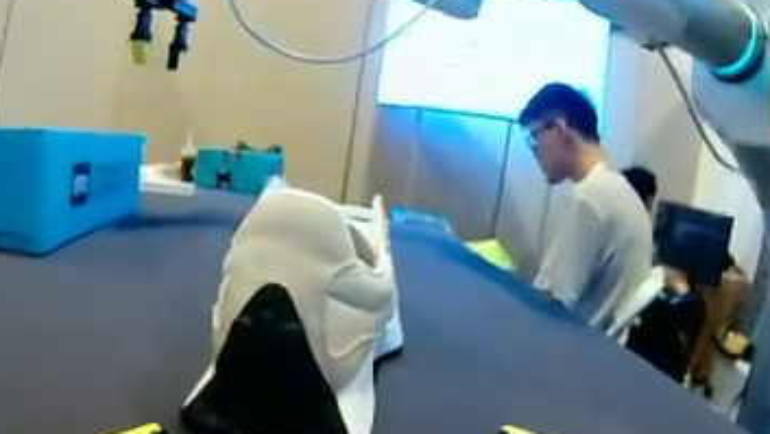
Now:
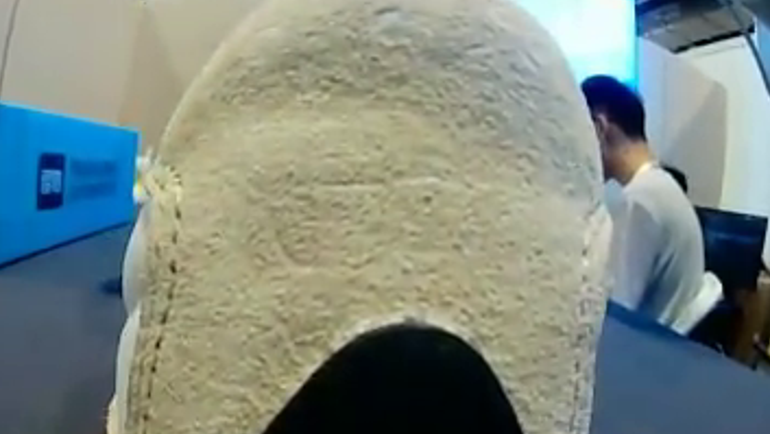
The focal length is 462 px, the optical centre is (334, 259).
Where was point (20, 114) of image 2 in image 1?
[59, 135]
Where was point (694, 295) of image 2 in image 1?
[636, 287]
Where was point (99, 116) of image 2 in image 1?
[91, 97]
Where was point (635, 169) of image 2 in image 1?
[590, 168]
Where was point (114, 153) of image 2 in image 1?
[125, 157]
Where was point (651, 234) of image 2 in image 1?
[595, 231]
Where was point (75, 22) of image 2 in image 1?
[70, 6]
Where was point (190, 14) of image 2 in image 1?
out of view
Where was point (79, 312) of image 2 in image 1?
[119, 290]
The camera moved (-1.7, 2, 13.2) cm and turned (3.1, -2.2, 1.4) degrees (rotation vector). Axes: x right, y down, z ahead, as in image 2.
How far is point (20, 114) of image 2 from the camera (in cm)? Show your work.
Same point in image 1: (59, 135)
Lens distortion: too large to triangulate
Estimated depth ≈ 32.1 cm
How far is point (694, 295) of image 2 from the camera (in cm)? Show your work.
Same point in image 1: (636, 287)
Lens distortion: too large to triangulate
Estimated depth ≈ 78.6 cm
